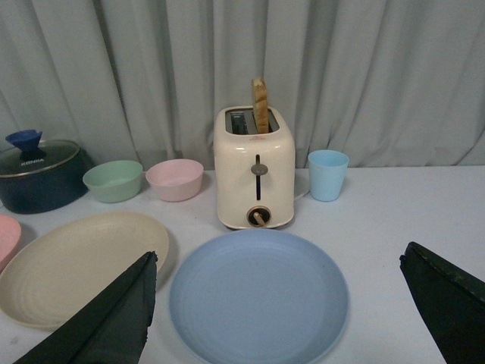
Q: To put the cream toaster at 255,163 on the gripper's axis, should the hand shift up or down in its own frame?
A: down
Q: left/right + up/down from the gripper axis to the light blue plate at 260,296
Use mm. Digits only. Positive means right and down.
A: (14, 257)
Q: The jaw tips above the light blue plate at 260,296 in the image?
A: yes
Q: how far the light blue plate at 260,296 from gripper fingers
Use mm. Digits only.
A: 324
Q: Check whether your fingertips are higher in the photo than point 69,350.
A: yes
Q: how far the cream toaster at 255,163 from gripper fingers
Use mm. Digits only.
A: 352
